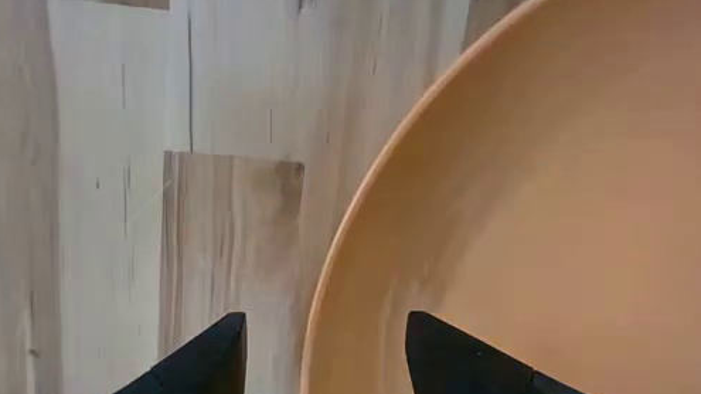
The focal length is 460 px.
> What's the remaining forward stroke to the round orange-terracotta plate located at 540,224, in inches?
2 inches
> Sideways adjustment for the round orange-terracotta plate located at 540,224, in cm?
8 centimeters to the right
